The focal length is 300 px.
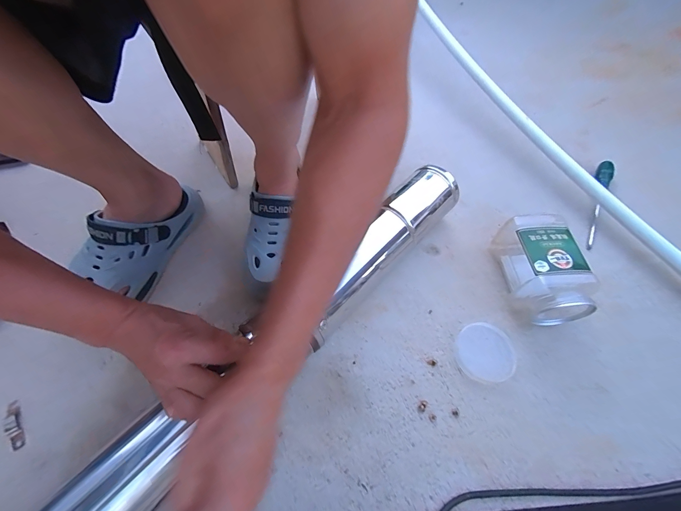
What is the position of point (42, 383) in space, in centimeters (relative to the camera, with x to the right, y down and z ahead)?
(-38.4, 16.5, 39.1)

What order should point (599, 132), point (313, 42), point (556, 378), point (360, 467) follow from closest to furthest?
point (313, 42) → point (360, 467) → point (556, 378) → point (599, 132)

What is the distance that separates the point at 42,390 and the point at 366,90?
522mm

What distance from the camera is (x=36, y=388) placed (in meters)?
0.388

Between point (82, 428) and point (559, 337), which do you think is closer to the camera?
point (82, 428)

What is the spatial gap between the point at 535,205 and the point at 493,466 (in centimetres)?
50.5

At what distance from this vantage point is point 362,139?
220mm

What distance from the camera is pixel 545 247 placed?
0.436 meters

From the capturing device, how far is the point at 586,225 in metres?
0.558

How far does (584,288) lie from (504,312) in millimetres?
106

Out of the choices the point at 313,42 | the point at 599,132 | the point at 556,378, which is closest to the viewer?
the point at 313,42

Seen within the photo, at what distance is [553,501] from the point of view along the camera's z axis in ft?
1.143

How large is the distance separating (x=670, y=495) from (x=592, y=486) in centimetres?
9.4

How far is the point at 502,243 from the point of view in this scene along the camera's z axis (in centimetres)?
51.3

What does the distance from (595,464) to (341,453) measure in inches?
12.26

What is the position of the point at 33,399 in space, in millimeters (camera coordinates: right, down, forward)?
(-386, 181, 381)

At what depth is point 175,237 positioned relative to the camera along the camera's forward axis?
48.8 cm

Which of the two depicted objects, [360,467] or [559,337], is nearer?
[360,467]

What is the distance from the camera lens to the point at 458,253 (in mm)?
529

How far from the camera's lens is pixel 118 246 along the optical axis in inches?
16.41

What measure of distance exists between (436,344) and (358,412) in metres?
0.147

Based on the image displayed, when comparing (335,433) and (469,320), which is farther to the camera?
(469,320)

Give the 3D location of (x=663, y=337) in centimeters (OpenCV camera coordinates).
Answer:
(49.2, 12.4, 46.1)
